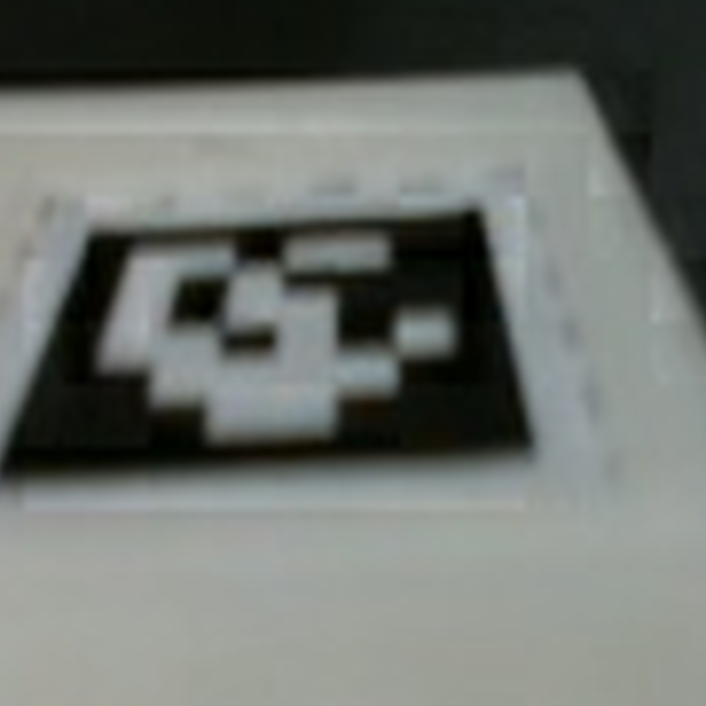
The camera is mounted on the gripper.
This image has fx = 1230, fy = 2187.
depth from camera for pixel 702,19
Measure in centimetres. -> 13 cm
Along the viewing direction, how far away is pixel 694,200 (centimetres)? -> 13 cm
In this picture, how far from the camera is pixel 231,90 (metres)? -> 0.13 m
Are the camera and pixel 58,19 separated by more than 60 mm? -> yes
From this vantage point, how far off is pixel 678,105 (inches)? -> 5 in
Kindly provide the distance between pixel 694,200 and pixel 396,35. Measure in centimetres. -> 3 cm
